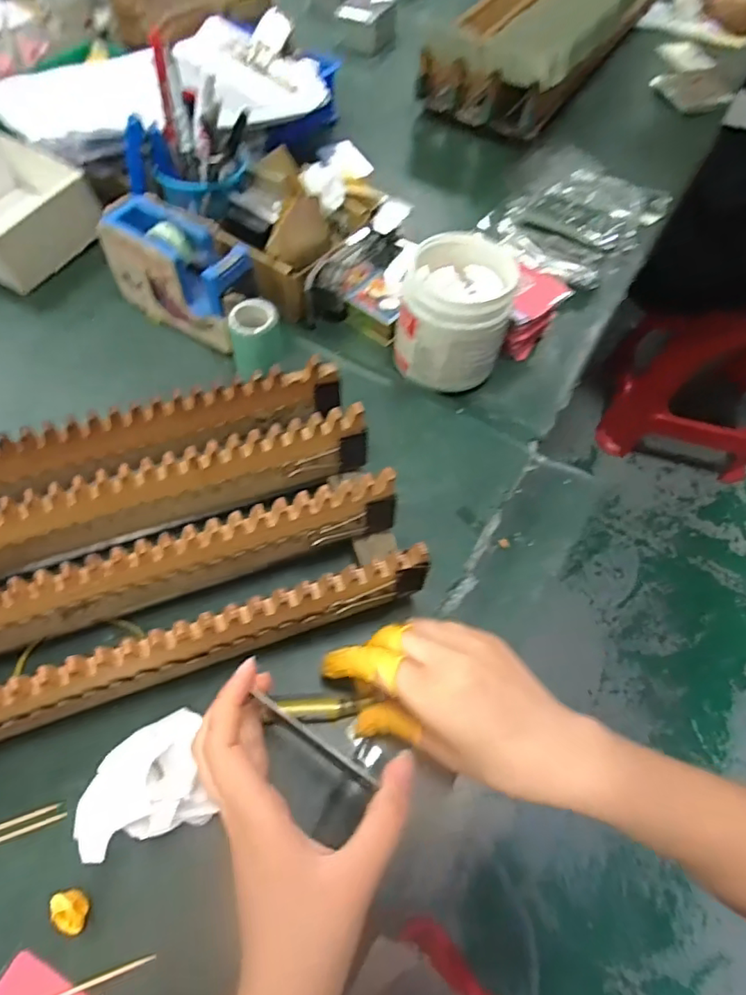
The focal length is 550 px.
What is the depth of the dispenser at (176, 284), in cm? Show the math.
Opposite edges: (100, 219), (254, 294)
Actual size ≈ 15.1 cm
Size in pixels = √((254 - 100)² + (294 - 219)²) = 171 px
Distance = focal length × actual size / size in pixels = 550 × 15.1 / 171 = 48.6 cm
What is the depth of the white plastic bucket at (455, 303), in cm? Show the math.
Opposite edges: (473, 233), (434, 392)
Actual size ≈ 14.6 cm
Size in pixels = √((473 - 434)² + (392 - 233)²) = 164 px
Distance = focal length × actual size / size in pixels = 550 × 14.6 / 164 = 49.0 cm
